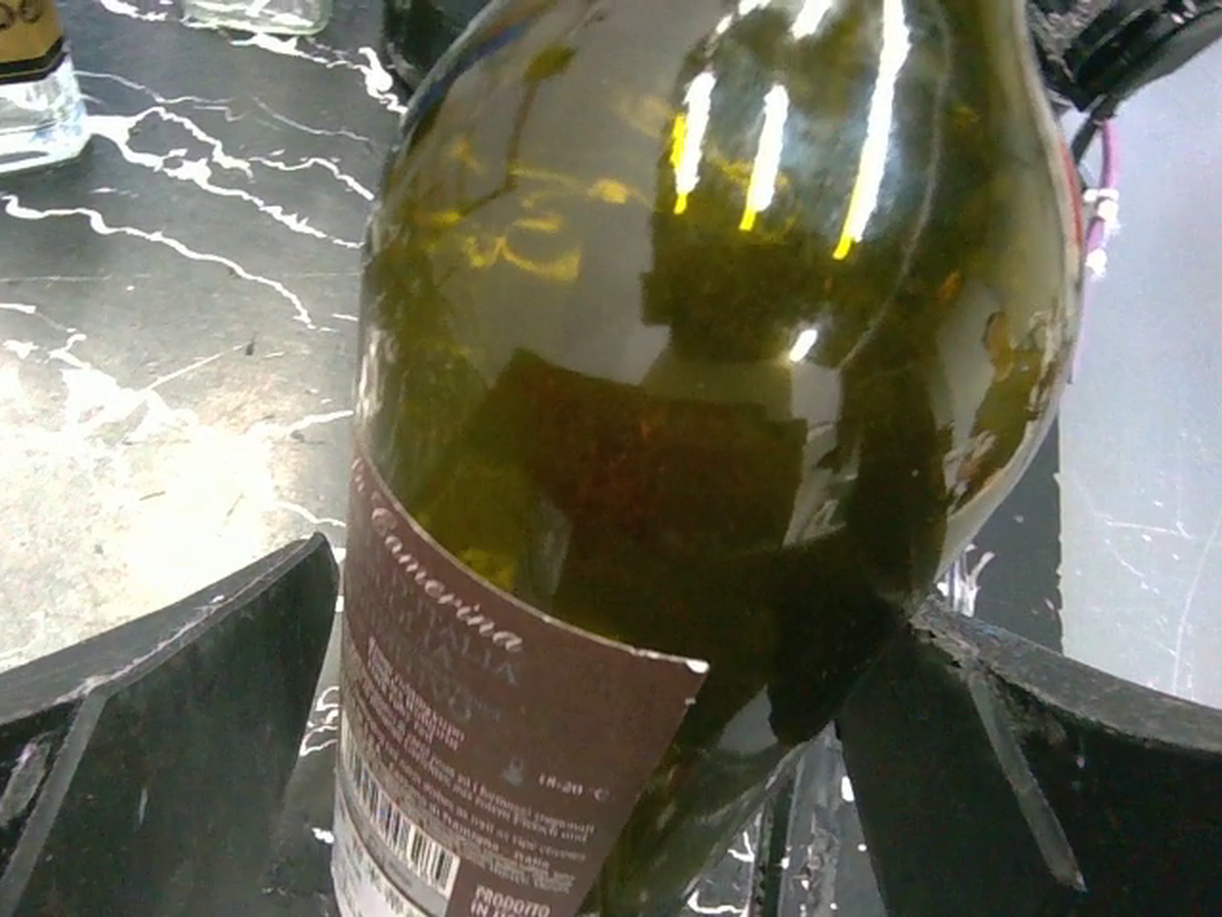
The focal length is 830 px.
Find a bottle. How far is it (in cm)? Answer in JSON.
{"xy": [722, 310], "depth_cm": 6.2}
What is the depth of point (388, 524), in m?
0.08
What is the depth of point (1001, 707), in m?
0.08
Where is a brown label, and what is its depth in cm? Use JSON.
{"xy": [8, 58], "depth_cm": 22.5}
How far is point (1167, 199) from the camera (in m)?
0.47
